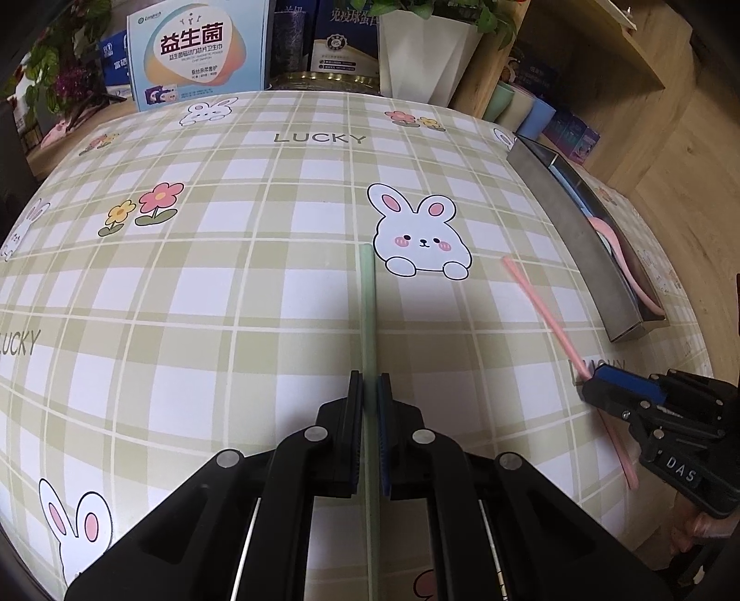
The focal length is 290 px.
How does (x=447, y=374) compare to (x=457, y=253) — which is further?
(x=457, y=253)

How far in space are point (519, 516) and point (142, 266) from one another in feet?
0.704

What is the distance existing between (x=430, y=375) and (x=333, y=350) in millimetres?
51

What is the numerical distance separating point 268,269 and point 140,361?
0.091m

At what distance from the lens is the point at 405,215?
0.661 ft

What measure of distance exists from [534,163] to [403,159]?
0.536ft

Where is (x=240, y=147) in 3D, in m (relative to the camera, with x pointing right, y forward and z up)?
(-0.121, 0.220, 0.152)

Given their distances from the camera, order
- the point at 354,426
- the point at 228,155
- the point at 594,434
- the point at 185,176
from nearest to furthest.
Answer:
the point at 354,426, the point at 594,434, the point at 185,176, the point at 228,155

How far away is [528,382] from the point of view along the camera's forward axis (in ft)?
0.486

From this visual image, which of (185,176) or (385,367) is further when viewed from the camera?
(185,176)

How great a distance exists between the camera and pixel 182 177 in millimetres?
188

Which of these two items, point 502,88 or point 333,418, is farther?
point 502,88

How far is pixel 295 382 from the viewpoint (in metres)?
0.126

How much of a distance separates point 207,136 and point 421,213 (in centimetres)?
23.9

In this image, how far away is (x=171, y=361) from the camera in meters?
0.117

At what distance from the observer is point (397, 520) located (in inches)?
3.96

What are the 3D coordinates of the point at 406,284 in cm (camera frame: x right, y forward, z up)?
(2.3, 16.7, 1.3)

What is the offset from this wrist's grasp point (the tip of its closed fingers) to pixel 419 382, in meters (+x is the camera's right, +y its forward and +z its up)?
(0.026, 0.007, -0.003)

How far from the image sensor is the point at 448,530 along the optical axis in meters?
0.045

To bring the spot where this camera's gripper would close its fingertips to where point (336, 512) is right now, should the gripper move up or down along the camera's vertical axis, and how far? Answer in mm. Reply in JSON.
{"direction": "down", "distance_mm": 54}

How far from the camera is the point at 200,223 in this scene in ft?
0.539

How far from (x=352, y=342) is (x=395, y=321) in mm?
27

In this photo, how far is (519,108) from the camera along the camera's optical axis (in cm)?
39.0

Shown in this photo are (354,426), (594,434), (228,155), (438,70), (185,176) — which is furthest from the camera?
(438,70)

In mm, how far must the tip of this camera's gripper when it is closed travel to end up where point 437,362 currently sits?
40

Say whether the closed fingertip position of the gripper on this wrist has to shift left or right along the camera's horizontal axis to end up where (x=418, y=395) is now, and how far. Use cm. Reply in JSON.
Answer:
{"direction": "right", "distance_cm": 2.5}

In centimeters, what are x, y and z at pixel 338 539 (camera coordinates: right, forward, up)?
(-1.3, 9.2, -10.0)
